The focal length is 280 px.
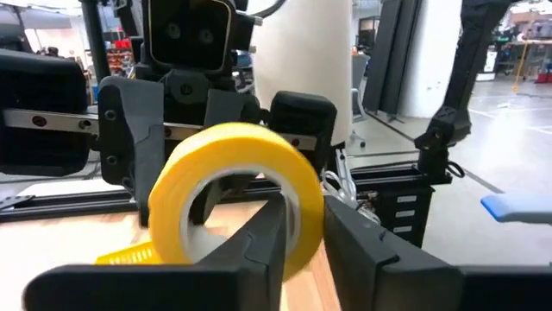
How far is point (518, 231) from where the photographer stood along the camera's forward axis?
1771mm

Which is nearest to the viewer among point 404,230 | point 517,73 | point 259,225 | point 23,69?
point 259,225

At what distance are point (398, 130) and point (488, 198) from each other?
129.45 inches

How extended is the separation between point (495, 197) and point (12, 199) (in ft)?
3.801

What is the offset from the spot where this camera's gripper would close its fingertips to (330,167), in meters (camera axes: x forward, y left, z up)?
(0.481, -0.100, 0.000)

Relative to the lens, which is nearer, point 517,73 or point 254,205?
point 254,205

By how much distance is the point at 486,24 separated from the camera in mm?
517

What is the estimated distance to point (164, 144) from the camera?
5.52 inches

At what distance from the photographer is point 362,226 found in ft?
0.252

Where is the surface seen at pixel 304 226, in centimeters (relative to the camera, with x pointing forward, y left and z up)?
(10.0, -0.9, -2.5)

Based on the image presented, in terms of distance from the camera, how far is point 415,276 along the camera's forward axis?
45 millimetres

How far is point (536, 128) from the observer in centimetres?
353.7

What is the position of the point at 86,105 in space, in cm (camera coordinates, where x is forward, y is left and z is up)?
(15.3, 10.6, 2.9)

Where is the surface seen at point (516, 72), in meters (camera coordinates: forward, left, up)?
(5.070, -4.358, 1.578)

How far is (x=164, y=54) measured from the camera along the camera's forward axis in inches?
6.35

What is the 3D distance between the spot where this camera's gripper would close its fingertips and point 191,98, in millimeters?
96

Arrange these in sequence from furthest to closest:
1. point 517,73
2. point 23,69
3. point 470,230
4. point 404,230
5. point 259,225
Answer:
point 517,73 → point 470,230 → point 404,230 → point 23,69 → point 259,225

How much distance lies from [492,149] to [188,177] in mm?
3729

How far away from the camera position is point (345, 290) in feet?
0.257

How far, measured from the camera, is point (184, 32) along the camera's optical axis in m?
0.158

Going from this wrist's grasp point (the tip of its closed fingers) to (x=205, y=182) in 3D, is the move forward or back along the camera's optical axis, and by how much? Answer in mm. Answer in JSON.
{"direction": "back", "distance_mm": 18}

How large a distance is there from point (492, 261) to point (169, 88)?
78.13 inches

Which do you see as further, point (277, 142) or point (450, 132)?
point (450, 132)

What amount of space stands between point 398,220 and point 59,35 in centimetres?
477.9

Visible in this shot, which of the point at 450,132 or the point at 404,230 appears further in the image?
the point at 404,230

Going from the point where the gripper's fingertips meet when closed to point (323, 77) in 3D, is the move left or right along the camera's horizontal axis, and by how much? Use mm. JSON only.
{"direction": "right", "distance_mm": 53}

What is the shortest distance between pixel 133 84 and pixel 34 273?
0.487m
